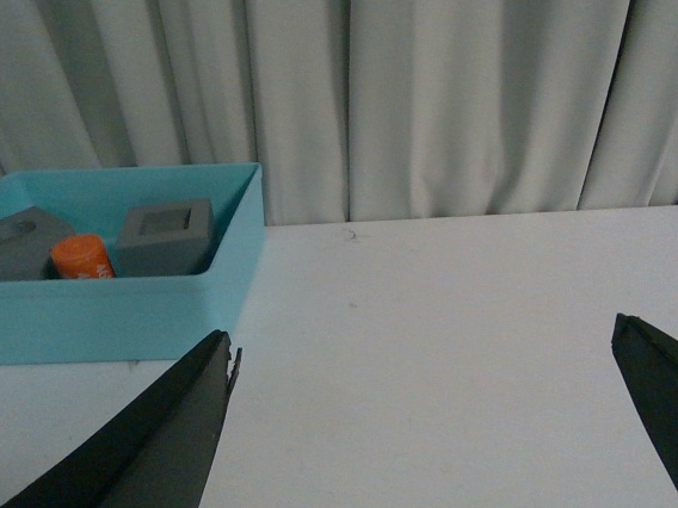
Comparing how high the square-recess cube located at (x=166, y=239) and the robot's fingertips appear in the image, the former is higher.
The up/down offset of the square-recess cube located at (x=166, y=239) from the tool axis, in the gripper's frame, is 181 mm down.
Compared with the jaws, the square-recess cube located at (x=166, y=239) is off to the left.
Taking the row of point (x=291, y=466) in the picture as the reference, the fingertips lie above it.
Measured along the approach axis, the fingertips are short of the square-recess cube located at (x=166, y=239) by 334 mm.
